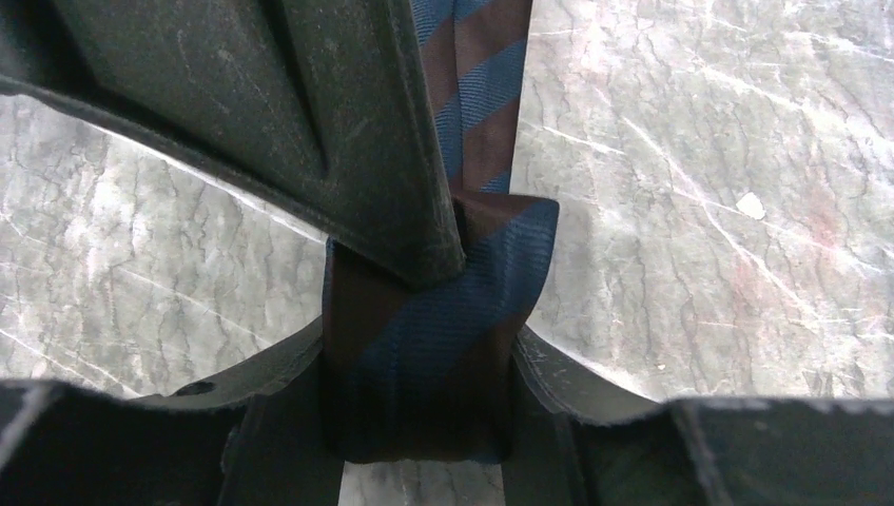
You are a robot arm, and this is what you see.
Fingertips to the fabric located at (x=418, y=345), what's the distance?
The gap between the jaw tips and the fabric located at (x=418, y=345) is about 4.4 cm.

